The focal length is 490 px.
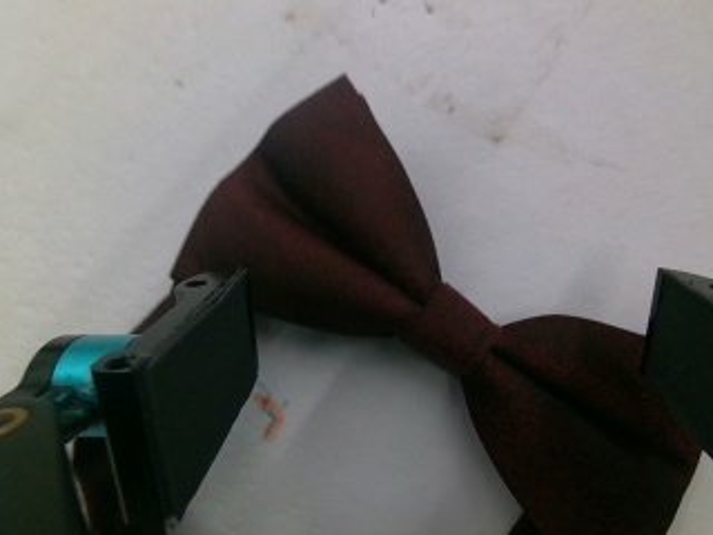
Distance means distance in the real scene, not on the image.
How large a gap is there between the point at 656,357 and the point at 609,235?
0.045 metres

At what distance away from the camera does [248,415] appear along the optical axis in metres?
0.116

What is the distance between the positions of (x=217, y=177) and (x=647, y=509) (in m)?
0.123

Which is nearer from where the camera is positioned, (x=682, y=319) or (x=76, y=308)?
(x=682, y=319)

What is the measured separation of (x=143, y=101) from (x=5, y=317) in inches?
2.57

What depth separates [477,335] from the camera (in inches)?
3.49

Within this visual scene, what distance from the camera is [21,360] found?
0.404 feet

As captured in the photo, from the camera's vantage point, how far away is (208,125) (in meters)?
0.135

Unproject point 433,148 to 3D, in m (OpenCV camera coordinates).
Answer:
(0.021, -0.032, 0.129)

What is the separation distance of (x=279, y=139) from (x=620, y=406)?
82 millimetres

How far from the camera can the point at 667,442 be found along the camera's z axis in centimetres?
8.6

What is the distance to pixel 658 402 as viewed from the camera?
0.087m

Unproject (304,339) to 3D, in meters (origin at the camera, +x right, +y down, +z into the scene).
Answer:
(-0.012, 0.018, 0.119)

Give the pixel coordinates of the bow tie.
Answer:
(375,248)

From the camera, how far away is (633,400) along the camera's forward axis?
3.41 inches

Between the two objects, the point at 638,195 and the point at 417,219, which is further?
the point at 638,195

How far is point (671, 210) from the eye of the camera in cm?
12.0

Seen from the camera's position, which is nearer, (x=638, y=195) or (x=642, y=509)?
(x=642, y=509)
